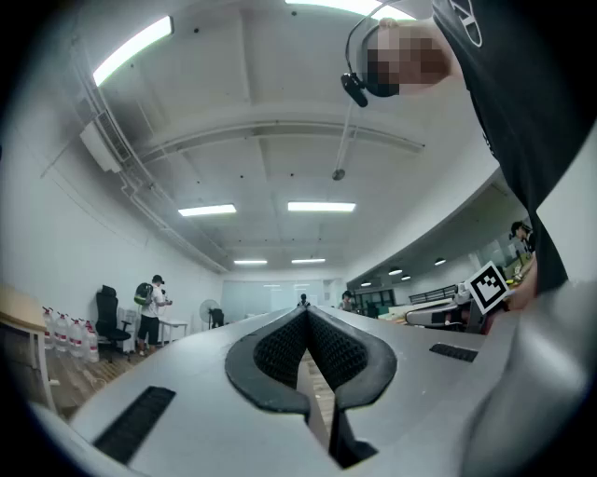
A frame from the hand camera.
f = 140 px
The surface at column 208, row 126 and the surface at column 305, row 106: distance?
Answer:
1.45 m
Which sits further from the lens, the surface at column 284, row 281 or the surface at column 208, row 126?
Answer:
the surface at column 284, row 281
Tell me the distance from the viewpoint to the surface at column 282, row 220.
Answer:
4.31 m
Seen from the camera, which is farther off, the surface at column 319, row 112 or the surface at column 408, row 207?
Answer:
the surface at column 408, row 207
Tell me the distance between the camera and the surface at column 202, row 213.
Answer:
2.39 m
